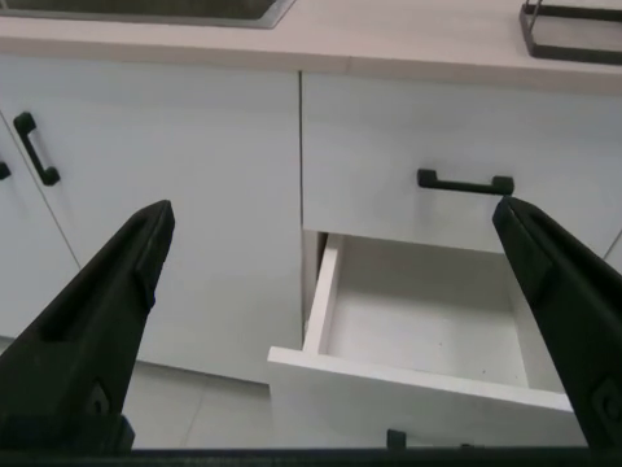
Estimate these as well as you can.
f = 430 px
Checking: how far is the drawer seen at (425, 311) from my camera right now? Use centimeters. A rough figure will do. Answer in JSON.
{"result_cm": 67}
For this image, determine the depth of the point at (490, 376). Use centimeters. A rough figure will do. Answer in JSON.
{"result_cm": 59}
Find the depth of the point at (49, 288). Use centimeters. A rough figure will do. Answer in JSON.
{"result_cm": 73}
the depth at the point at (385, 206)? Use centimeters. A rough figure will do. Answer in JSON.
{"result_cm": 51}
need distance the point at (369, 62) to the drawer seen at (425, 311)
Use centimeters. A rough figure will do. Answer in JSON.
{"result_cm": 41}
